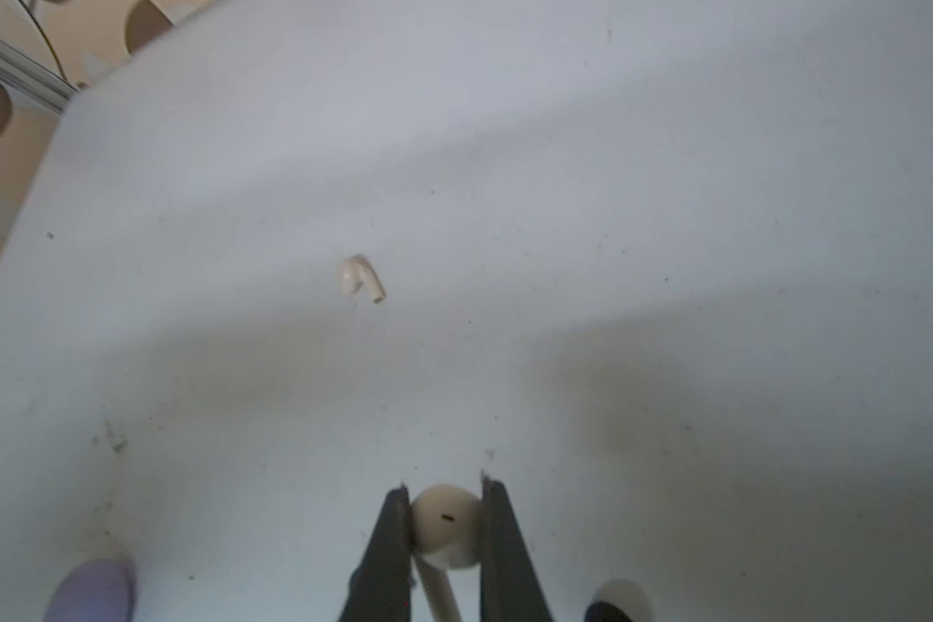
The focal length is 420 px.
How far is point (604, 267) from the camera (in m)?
0.17
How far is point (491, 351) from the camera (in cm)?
18.1
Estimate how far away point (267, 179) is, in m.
0.30
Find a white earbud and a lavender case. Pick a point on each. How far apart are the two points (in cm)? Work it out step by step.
White earbud: pixel (446, 529), depth ≈ 8.5 cm
Lavender case: pixel (88, 608), depth ≈ 20.5 cm
Difference in the image plane ≈ 20.4 cm
Depth difference = 20.5 - 8.5 = 12.0 cm
Total distance = √(difference in the image plane² + depth difference²) = √(20.4² + 12.0²) = 23.7 cm
